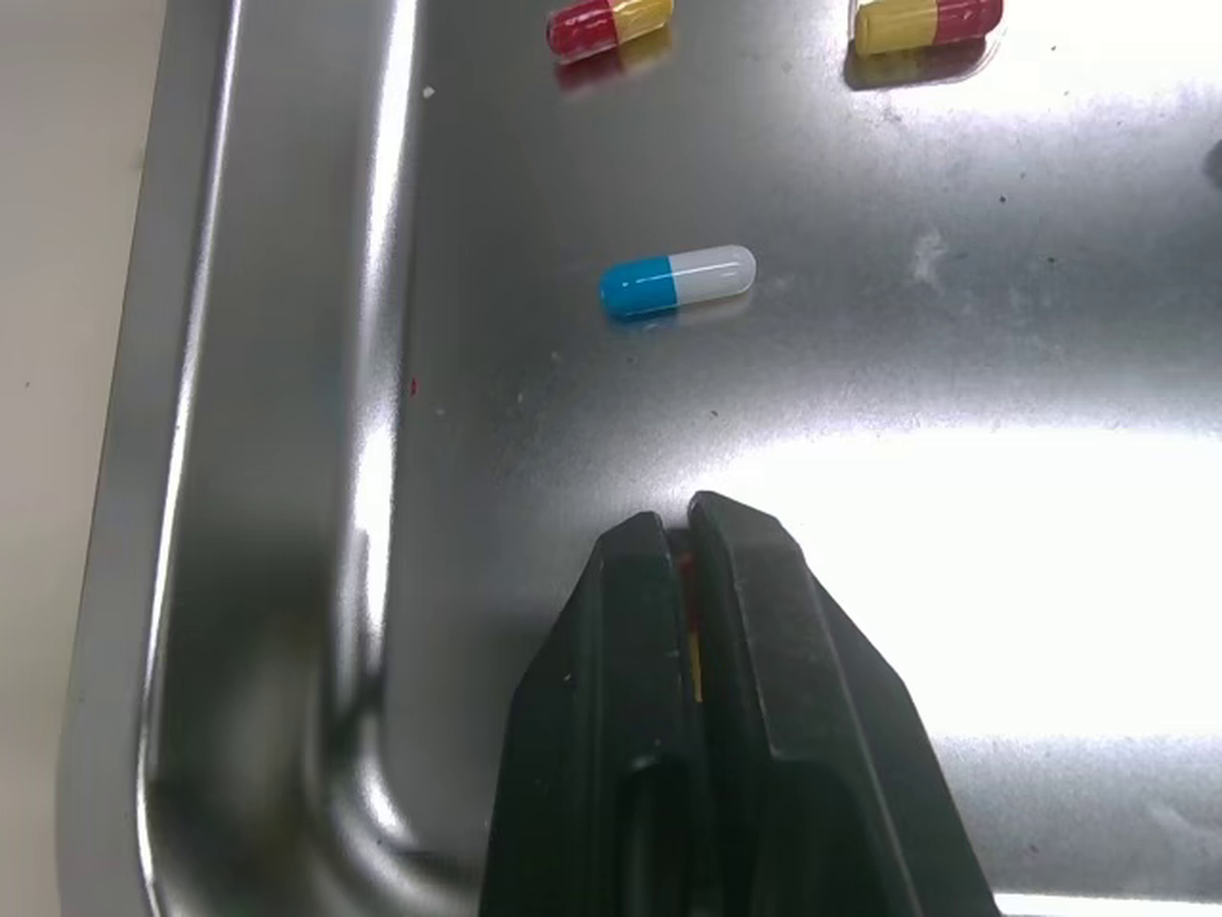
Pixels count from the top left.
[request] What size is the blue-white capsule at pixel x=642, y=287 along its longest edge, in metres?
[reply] It's 0.022m long.
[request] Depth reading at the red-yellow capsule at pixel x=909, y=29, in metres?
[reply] I'd say 0.111m.
